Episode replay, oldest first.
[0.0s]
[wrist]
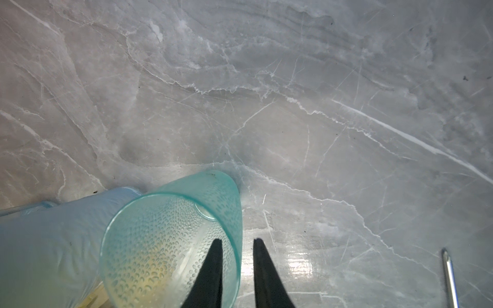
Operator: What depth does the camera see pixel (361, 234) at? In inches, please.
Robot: 7.7 inches
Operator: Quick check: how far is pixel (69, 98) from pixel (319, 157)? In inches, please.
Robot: 12.1 inches
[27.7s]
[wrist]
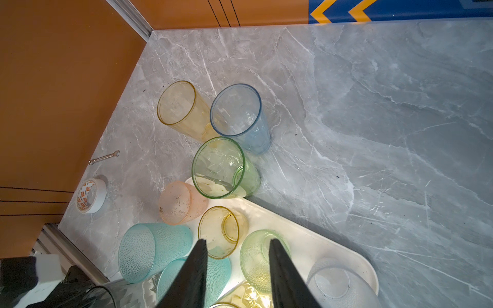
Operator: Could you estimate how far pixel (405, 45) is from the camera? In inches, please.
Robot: 13.2 inches
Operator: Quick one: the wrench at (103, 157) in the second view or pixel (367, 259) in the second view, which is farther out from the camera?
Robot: the wrench at (103, 157) in the second view
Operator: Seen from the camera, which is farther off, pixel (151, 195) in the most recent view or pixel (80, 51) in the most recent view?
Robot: pixel (80, 51) in the most recent view
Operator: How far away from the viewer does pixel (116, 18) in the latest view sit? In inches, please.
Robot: 23.8 inches
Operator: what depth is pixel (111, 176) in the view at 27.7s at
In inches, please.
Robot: 20.3 inches
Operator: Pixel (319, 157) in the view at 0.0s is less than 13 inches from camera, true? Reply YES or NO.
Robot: YES
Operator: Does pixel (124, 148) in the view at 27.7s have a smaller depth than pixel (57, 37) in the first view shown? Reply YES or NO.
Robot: NO
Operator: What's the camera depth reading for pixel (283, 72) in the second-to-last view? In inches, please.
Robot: 7.5 inches
